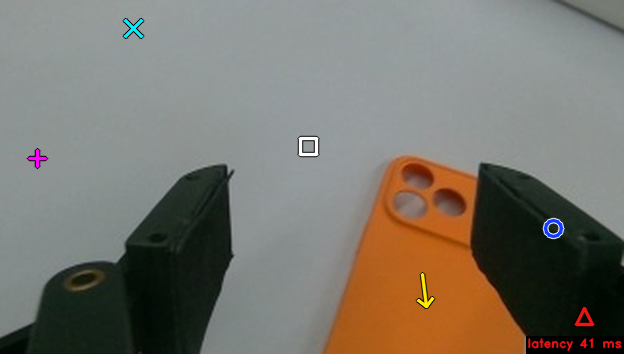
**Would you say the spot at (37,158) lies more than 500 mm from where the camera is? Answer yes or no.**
No.

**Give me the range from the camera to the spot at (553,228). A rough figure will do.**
Approximately 75 mm.

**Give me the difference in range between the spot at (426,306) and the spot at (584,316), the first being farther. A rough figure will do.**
Approximately 107 mm.

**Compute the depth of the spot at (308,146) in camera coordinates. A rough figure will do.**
Approximately 240 mm.

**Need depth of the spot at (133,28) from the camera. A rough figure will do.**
Approximately 293 mm.

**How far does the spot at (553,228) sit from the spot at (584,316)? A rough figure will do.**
Approximately 15 mm.

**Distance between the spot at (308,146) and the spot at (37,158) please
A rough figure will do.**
Approximately 143 mm.

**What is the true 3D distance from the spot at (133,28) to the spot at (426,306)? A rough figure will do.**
Approximately 262 mm.

